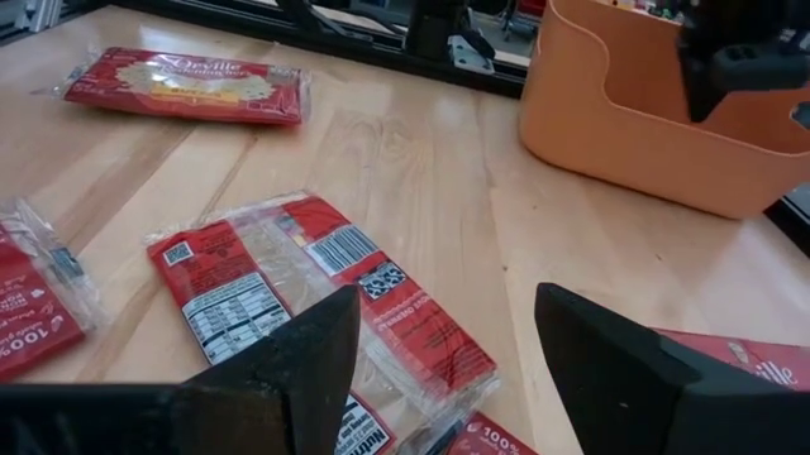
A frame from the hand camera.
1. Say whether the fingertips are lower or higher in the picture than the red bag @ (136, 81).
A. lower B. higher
A.
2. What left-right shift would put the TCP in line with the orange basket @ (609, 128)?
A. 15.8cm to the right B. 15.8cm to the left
A.
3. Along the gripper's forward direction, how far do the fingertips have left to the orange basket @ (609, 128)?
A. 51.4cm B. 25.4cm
B.
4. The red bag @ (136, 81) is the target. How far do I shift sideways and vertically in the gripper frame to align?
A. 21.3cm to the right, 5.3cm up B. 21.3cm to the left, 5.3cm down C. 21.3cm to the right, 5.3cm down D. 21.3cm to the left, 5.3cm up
D.
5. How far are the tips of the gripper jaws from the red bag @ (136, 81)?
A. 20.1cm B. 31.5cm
B.
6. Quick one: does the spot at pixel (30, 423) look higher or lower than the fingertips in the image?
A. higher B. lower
B.
